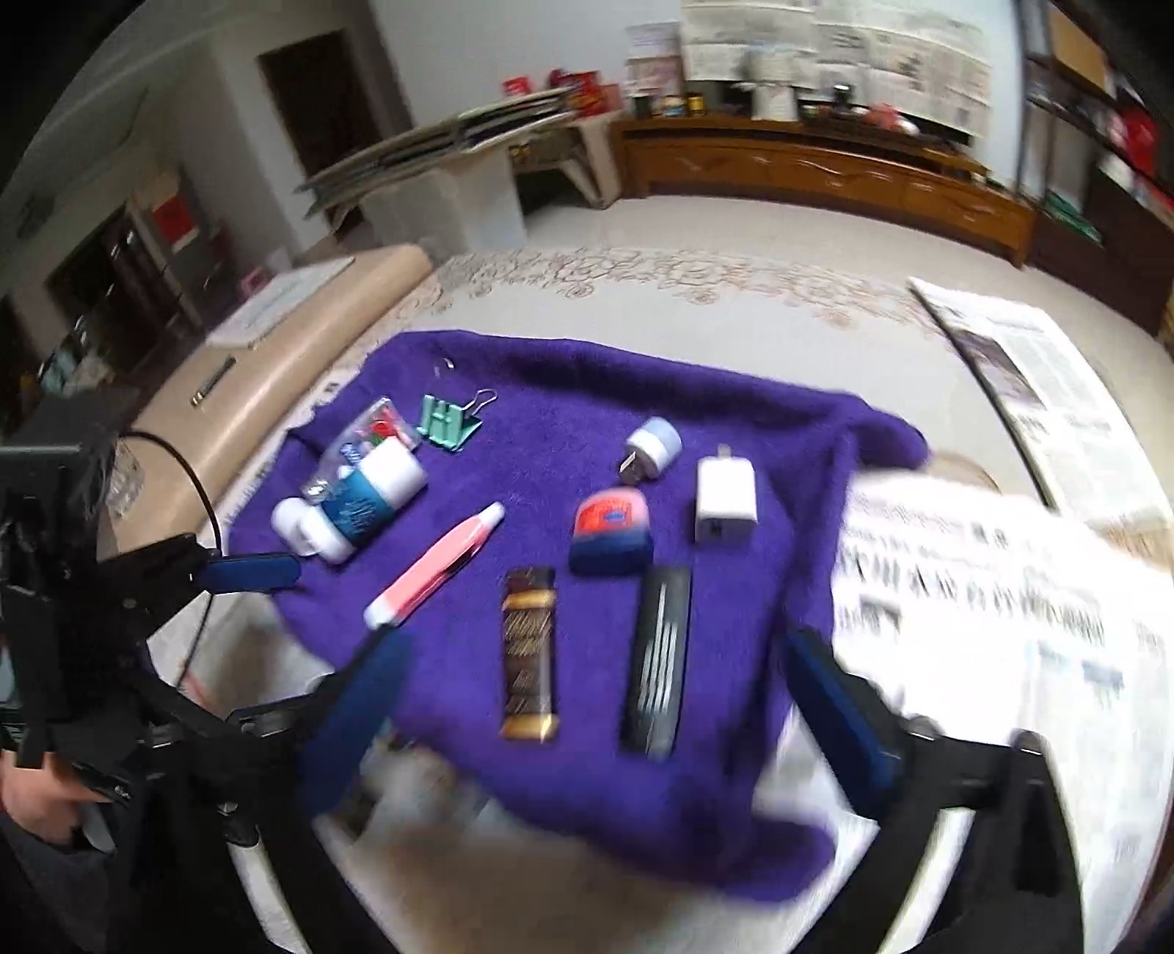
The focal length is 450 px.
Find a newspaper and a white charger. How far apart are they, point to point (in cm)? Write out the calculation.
Newspaper: pixel (931, 571), depth ≈ 16.6 cm
White charger: pixel (727, 501), depth ≈ 17.7 cm
Offset across the image ≈ 10.8 cm
Depth offset = 17.7 - 16.6 = 1.1 cm
Total distance = √(offset across the image² + depth offset²) = √(10.8² + 1.1²) = 10.9 cm
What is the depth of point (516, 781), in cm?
12.3
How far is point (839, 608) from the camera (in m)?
0.170
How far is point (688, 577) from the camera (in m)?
0.180
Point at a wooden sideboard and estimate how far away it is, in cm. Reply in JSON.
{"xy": [910, 183], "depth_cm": 106.2}
